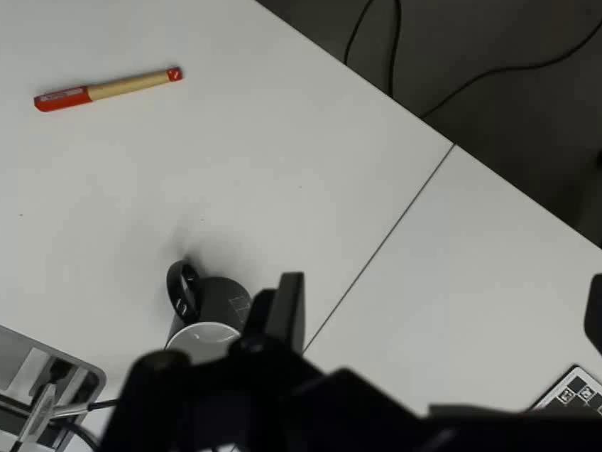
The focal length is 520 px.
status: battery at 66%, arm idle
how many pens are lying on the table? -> just one
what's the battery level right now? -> 66%
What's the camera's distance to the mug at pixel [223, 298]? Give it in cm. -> 56 cm.
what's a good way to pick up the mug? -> grip it gently by the handle
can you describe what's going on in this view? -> it's a look down at a white table with a seam running across it and a dark floor with some cables beyond the edge. a red and tan pen lies on the table, and a dark mug is near the black gripper. there's a grey metallic tray-like thing at the lower left and part of a black and white patterned board at the lower right.
